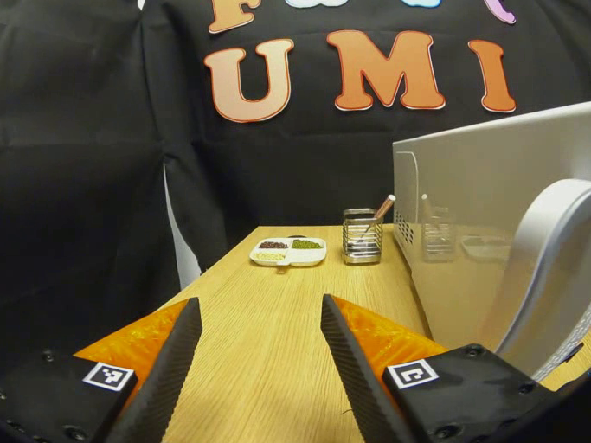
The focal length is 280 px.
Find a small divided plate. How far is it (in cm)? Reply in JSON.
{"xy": [295, 256], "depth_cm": 54.4}
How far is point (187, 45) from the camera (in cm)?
92.6
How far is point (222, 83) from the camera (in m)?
0.899
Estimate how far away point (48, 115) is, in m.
0.554
